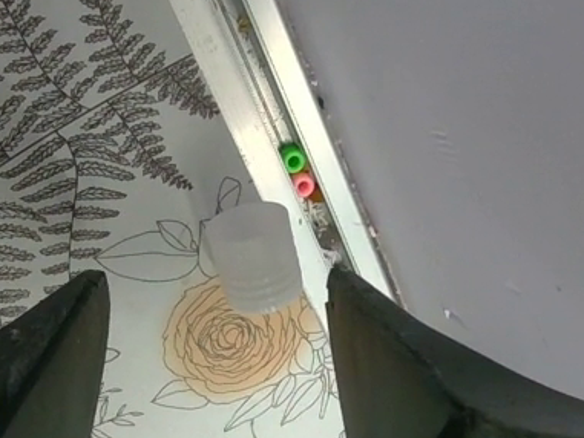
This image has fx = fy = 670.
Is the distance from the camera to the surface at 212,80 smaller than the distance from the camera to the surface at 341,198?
yes
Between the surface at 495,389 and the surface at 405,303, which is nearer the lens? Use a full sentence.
Between the surface at 495,389 and the surface at 405,303, the nearer to the camera turns out to be the surface at 495,389.
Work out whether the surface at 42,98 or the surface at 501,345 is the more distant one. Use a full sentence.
From the camera's viewpoint, the farther of the surface at 42,98 and the surface at 501,345 is the surface at 501,345.
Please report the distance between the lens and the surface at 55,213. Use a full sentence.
Seen from the camera, the surface at 55,213 lies at a depth of 150 mm.
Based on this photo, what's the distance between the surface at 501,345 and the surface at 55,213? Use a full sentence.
The real-world distance between the surface at 501,345 and the surface at 55,213 is approximately 134 mm.
